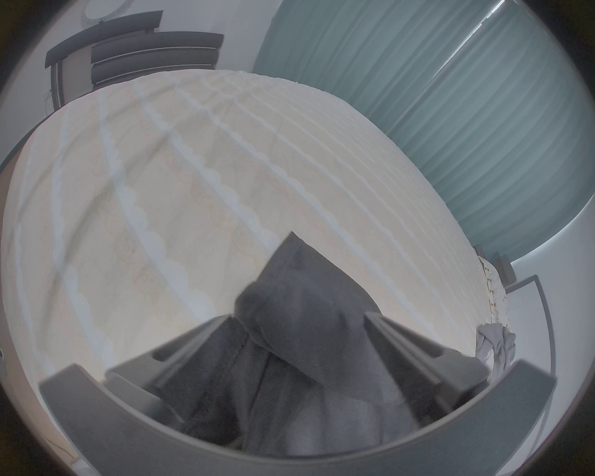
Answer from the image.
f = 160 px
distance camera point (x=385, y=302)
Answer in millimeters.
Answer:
166 millimeters.
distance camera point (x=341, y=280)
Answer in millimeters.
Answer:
148 millimeters.
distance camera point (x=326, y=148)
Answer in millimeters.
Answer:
282 millimeters.
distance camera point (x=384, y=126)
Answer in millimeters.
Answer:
1031 millimeters.
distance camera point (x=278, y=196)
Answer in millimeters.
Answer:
168 millimeters.
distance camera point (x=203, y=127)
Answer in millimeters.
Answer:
170 millimeters.
